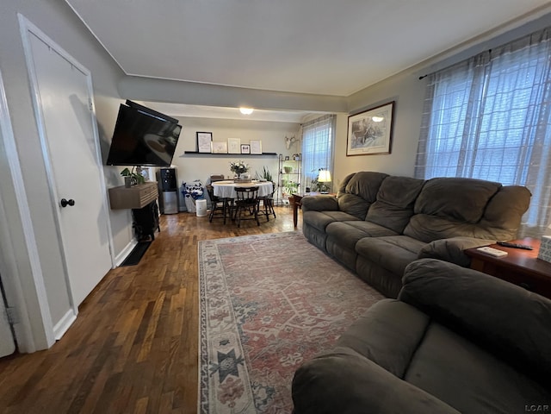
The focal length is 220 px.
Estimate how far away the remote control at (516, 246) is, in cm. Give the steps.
Edge pixels: (496, 242), (532, 249)
Real span parallel to the image plane ≈ 25.9 cm
Apparent span = √((532 - 496)² + (249 - 242)²) = 37 px
Distance = focal length · real span / apparent span = 220 · 25.9 / 37 = 154.0 cm
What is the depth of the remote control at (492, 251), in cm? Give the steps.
Edge pixels: (479, 247), (506, 255)
Real span parallel to the image plane ≈ 18.6 cm
Apparent span = √((506 - 479)² + (255 - 247)²) = 28 px
Distance = focal length · real span / apparent span = 220 · 18.6 / 28 = 146.1 cm
